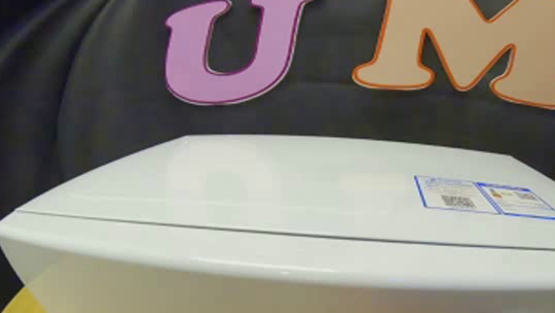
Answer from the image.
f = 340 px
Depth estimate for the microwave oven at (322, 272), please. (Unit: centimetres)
10.4
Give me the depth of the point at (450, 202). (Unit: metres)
0.158
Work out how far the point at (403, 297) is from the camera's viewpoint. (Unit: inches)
3.8
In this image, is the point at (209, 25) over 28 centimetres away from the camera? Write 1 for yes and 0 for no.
1
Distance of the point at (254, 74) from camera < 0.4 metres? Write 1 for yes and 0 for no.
0
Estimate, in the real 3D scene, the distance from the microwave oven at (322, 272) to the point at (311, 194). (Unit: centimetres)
7.3
